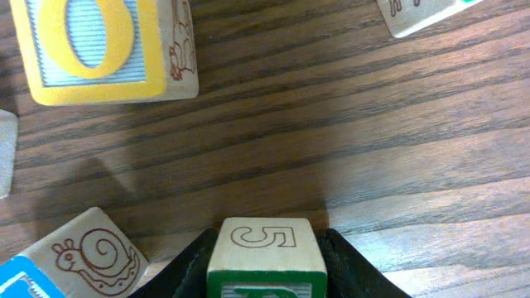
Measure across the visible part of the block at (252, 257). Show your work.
Physical span ≈ 3.0 cm
Edges: (211, 257), (322, 257)
Apparent span = 322 - 211 = 111 px
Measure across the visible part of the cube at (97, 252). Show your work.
Physical span ≈ 3.5 cm
Edges: (21, 252), (140, 252)
Apparent span = 140 - 21 = 119 px
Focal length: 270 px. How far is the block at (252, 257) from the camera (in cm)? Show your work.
Depth = focal length × physical span / apparent span = 270 × 3.0 / 111 = 7.3 cm
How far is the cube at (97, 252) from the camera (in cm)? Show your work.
Depth = focal length × physical span / apparent span = 270 × 3.5 / 119 = 7.9 cm
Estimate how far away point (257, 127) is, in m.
0.09
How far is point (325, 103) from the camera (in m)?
0.09
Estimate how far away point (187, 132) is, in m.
0.09
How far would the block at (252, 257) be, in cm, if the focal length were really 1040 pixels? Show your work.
Depth = focal length × physical span / apparent span = 1040 × 3.0 / 111 = 28.1 cm
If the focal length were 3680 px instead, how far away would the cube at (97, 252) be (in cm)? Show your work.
Depth = focal length × physical span / apparent span = 3680 × 3.5 / 119 = 108.2 cm
